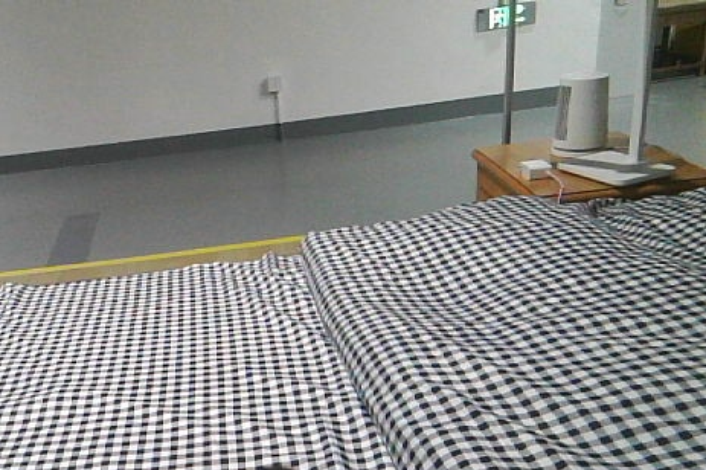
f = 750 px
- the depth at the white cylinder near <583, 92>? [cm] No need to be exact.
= 183
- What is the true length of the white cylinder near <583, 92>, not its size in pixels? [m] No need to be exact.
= 0.18
